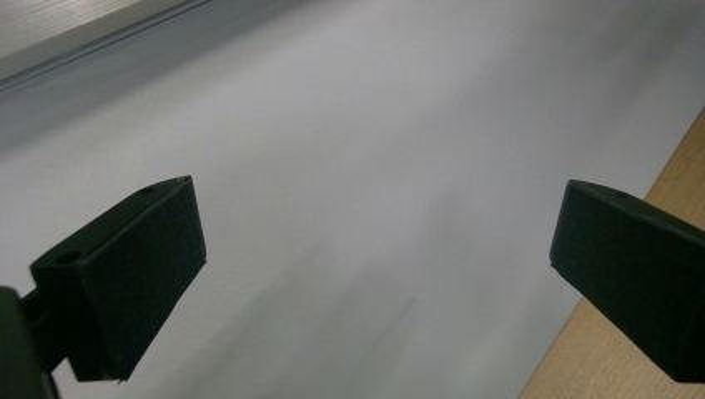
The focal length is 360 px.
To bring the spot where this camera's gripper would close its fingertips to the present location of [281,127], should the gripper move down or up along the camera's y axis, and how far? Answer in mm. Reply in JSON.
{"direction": "up", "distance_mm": 37}

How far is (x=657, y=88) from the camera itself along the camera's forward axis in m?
0.204

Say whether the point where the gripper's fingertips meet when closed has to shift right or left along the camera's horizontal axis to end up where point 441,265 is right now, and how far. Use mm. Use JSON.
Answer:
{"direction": "right", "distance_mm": 25}

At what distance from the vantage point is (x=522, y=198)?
15.9 cm

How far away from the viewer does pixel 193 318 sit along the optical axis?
12.4 centimetres

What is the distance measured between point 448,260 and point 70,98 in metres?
0.191

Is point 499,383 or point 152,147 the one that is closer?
point 499,383

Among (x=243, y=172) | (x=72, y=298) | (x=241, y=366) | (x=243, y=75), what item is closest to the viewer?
(x=72, y=298)

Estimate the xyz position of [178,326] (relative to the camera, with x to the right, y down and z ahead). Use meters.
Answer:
(-0.060, 0.043, 0.123)

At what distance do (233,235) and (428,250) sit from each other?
0.253 ft

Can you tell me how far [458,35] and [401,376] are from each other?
0.628 feet

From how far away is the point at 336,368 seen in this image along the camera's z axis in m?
0.119

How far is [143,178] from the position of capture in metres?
0.153

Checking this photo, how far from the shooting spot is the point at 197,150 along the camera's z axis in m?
0.162

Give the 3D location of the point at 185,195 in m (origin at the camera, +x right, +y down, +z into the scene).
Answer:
(-0.034, -0.001, 0.074)

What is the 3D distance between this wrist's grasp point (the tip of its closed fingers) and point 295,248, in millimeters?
46

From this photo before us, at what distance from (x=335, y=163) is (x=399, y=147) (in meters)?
0.032

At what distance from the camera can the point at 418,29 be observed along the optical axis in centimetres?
21.8

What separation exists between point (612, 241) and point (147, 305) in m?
0.092

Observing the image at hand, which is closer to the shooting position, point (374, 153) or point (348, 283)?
point (348, 283)

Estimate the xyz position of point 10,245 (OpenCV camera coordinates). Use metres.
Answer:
(-0.128, 0.017, 0.134)

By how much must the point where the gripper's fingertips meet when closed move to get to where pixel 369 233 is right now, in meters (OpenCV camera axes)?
(-0.003, 0.012, 0.034)

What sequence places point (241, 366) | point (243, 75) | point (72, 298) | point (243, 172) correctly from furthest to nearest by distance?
1. point (243, 75)
2. point (243, 172)
3. point (241, 366)
4. point (72, 298)

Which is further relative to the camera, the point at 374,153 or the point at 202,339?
the point at 374,153

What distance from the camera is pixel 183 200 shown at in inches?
2.87

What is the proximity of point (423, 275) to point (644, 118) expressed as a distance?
15.6 cm

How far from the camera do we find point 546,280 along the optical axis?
0.460 ft
